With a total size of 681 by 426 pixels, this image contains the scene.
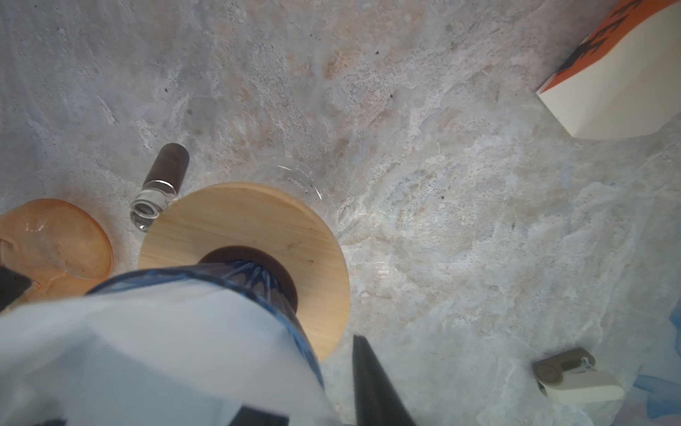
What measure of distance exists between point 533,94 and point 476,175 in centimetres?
7.4

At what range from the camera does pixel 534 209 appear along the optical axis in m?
0.234

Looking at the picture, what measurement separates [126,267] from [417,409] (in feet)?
1.342

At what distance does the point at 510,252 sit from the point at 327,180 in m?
0.205

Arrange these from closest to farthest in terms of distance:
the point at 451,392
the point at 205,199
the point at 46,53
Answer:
the point at 205,199
the point at 46,53
the point at 451,392

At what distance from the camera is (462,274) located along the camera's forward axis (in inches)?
10.20

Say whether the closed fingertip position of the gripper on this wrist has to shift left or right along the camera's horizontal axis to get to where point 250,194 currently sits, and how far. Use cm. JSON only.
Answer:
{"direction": "left", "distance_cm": 3.4}

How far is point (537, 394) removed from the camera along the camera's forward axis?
0.304 m

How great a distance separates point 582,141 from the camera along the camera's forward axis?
0.213 m

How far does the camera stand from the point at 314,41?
0.201 meters

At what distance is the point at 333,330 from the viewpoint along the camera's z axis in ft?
0.453

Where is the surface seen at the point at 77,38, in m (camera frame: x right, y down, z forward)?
(-0.215, -0.144, 0.210)

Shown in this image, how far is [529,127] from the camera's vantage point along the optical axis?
212 millimetres

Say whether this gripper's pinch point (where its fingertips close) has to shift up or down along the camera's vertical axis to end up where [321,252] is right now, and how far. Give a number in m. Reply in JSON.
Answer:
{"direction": "up", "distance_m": 0.031}

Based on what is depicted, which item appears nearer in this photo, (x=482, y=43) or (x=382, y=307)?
(x=482, y=43)

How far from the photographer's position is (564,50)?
0.194 m

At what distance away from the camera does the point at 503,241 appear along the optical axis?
24.6 cm

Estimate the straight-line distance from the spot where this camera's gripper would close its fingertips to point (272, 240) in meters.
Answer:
0.053

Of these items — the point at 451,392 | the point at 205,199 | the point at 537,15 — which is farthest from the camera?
the point at 451,392

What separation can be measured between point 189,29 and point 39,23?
0.438ft

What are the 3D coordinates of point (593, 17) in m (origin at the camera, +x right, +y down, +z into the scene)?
(0.212, -0.142, 0.187)

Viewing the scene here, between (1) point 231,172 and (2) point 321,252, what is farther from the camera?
(1) point 231,172

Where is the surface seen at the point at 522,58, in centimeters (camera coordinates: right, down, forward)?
(16.6, -11.9, 19.7)

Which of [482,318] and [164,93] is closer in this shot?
[164,93]

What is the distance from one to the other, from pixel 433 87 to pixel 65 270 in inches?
17.40

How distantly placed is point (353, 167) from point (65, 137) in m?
0.286

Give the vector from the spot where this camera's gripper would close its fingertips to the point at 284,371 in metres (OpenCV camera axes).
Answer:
(-0.010, -0.007, -0.024)
